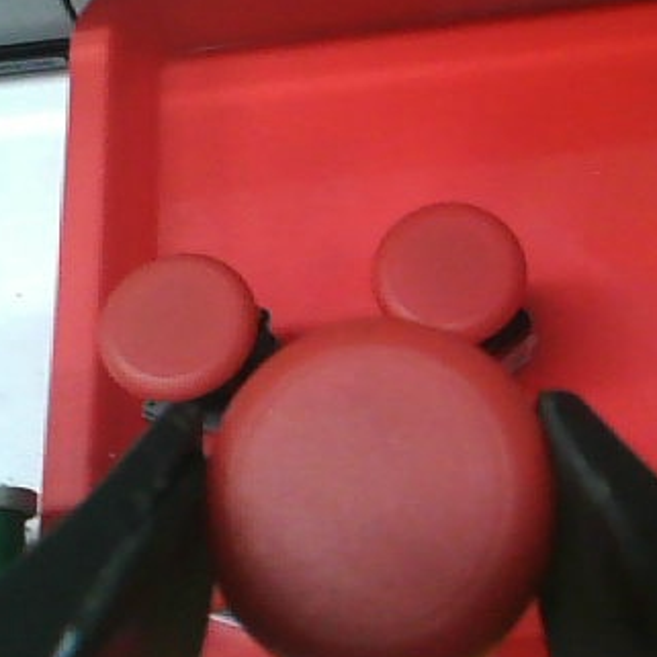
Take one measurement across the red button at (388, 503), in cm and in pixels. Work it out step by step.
Physical span ≈ 3.4 cm
Edge pixels: (209, 503), (551, 503)
Span in the image = 551 - 209 = 342 px
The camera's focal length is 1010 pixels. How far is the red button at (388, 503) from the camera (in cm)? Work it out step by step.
Depth = focal length · physical span / span in the image = 1010 · 3.4 / 342 = 10.0 cm
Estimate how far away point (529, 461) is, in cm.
10.1
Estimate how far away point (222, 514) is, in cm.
9.9
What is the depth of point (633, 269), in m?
0.325
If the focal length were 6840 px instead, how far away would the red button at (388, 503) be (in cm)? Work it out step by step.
Depth = focal length · physical span / span in the image = 6840 · 3.4 / 342 = 68.0 cm
